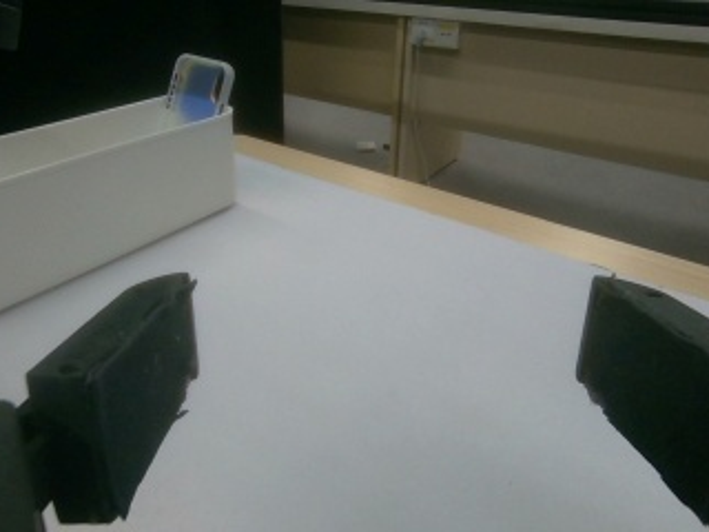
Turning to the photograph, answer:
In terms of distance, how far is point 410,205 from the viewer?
0.54 metres

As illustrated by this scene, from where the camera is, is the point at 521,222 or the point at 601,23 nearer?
the point at 521,222

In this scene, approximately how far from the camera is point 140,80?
1064 millimetres

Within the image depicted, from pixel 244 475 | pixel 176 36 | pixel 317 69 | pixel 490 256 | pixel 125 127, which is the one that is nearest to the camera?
pixel 244 475

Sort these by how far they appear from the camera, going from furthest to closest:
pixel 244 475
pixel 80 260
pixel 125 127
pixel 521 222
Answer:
pixel 521 222, pixel 125 127, pixel 80 260, pixel 244 475

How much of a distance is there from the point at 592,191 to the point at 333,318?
2.13 metres

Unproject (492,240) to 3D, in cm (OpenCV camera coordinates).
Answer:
(12.4, -2.3, 43.6)

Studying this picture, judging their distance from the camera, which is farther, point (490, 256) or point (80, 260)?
point (490, 256)

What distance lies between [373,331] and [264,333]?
0.243ft

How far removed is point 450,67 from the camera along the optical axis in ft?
5.48

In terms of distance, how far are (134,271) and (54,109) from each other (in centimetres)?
75.4

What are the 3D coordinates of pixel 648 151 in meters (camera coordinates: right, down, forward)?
(0.908, -0.353, 1.503)

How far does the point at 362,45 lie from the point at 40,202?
1669 mm

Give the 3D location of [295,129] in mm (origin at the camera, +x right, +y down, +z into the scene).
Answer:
(-337, -780, 2747)

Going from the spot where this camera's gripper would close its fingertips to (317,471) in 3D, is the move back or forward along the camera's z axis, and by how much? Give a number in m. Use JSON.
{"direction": "forward", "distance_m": 0.129}

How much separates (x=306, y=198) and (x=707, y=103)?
4.631 ft

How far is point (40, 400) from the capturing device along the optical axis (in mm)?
62

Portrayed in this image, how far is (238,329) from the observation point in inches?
12.99

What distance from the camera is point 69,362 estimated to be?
0.06 metres

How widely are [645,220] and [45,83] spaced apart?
202.6 centimetres

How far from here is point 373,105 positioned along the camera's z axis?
188.9 centimetres

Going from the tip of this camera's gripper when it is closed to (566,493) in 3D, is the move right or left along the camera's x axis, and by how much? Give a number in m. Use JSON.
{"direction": "right", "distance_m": 0.096}

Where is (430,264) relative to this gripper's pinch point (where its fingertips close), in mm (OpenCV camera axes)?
(57, -7, 290)

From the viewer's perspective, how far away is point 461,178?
7.286ft

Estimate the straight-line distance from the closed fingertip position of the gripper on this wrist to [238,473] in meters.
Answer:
0.17

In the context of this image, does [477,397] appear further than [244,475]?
Yes

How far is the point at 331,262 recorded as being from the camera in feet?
1.32
